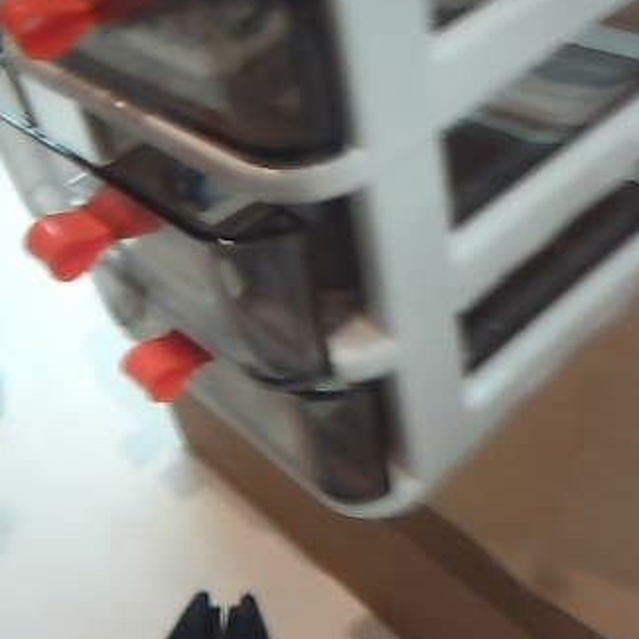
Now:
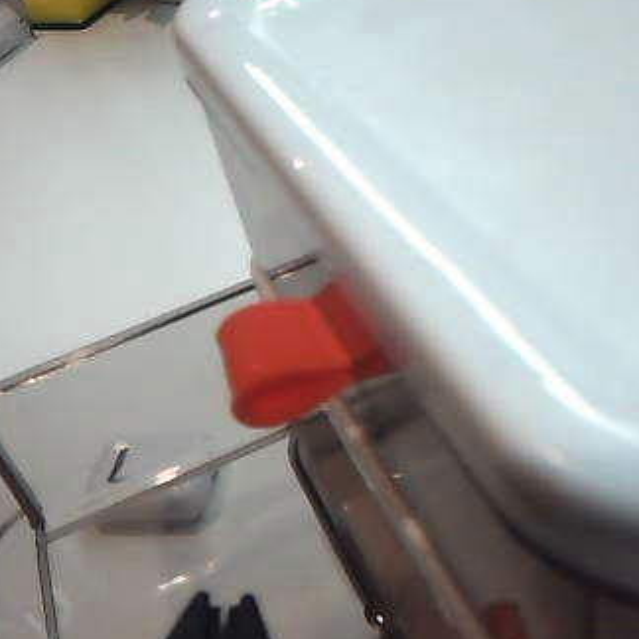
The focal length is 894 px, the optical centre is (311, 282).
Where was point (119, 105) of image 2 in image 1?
out of view
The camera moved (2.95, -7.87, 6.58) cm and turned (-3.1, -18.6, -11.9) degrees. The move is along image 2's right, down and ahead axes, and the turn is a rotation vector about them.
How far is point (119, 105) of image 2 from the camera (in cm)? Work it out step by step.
In image 1: out of view, so can't triangulate
Depth by eye ≈ 68.7 cm
